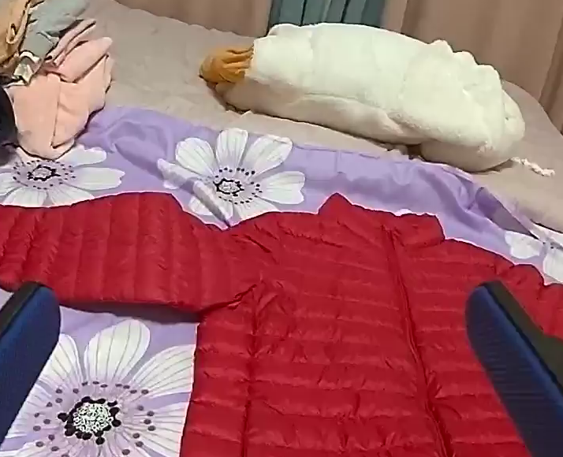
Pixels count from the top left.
how far is it the spot at column 380, row 247 to the spot at column 249, row 273
1. 36 centimeters
2. 113 centimeters
3. 64 centimeters
4. 21 centimeters
=> 4
how far is it the spot at column 314, row 326 to the spot at column 321, row 186
1. 34 centimeters
2. 16 centimeters
3. 23 centimeters
=> 1
how far is it the spot at column 409, row 428 to the spot at column 207, row 271
1. 48 centimeters
2. 27 centimeters
=> 2
Find the distance between the spot at column 321, row 186 and the camera.
1. 54 centimeters
2. 37 centimeters
3. 81 centimeters
=> 3
